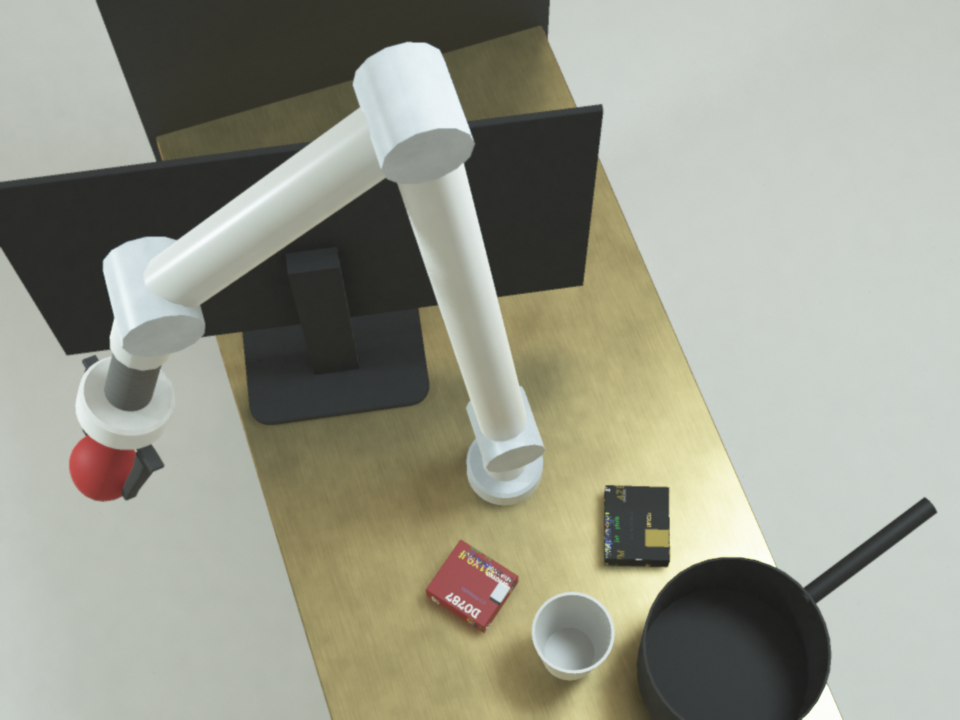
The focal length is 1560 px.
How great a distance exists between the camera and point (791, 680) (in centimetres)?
175.8

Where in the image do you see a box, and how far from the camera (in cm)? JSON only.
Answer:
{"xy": [472, 586], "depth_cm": 178.0}

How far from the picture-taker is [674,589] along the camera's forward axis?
1738 mm

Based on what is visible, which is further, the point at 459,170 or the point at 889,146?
the point at 889,146

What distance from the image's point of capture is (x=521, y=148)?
5.083ft

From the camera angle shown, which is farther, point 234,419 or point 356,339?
point 234,419

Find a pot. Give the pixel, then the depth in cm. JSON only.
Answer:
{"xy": [747, 635], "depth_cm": 177.9}

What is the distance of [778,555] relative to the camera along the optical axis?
2.671 metres

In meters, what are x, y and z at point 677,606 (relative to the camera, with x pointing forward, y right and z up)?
(1.794, 0.226, -0.283)

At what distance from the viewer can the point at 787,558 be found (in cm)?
266.9

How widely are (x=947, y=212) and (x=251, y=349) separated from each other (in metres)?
1.564

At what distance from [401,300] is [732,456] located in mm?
1097

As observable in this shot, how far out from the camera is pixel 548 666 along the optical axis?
5.578ft

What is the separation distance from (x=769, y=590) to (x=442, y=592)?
0.368 metres

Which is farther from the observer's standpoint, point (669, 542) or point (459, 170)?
point (669, 542)

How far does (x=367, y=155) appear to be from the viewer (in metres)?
1.117

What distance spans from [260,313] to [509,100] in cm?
50.0

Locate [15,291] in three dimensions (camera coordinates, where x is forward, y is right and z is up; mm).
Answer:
(2887, -857, 126)

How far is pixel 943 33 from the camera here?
10.180 ft
